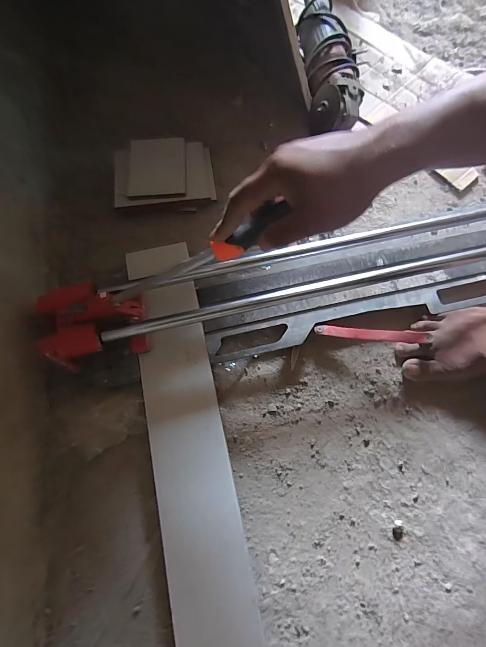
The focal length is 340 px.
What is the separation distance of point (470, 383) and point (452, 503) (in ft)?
0.486

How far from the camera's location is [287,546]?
387 mm

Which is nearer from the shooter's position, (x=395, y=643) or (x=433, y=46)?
(x=395, y=643)

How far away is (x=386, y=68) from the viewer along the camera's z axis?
63.5 centimetres

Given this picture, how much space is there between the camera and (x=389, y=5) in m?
0.713

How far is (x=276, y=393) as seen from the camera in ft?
1.445

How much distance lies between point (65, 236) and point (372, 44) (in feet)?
2.217

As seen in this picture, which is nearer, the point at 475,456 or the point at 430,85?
the point at 475,456

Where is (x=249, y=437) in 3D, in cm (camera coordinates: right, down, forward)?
(0.9, 14.3, 42.3)

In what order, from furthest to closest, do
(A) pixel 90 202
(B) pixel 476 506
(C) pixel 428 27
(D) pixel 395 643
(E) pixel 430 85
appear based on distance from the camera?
(C) pixel 428 27 → (E) pixel 430 85 → (A) pixel 90 202 → (B) pixel 476 506 → (D) pixel 395 643

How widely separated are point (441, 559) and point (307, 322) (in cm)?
31.1

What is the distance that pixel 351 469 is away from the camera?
1.354ft

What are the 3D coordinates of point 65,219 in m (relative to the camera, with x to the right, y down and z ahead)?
(-0.268, -0.157, 0.509)

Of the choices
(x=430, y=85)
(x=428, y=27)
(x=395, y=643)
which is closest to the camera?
(x=395, y=643)

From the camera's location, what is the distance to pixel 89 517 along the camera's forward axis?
0.393 m

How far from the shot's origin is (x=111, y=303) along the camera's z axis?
0.368 metres

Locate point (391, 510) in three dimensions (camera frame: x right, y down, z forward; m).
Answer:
(0.175, 0.220, 0.397)

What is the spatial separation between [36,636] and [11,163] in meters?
0.533

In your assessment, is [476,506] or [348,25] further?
[348,25]

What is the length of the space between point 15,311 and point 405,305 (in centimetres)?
48.1

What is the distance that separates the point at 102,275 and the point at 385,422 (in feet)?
1.448

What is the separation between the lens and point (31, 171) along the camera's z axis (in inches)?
18.10

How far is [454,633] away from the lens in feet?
1.191
